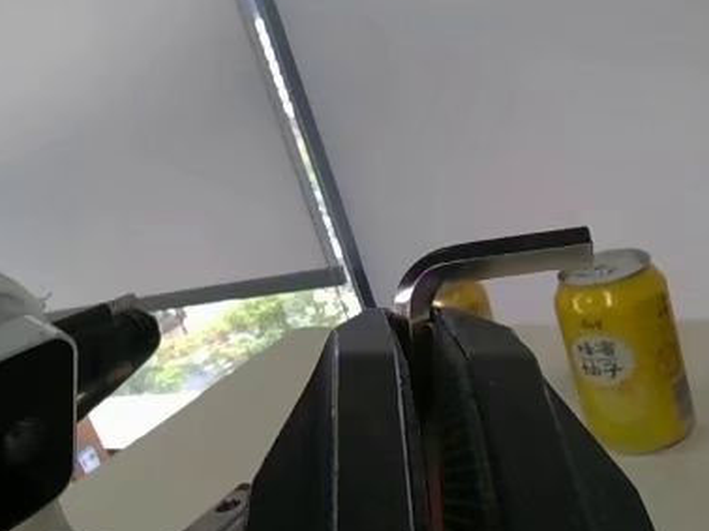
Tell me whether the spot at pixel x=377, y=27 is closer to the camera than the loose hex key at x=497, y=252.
no
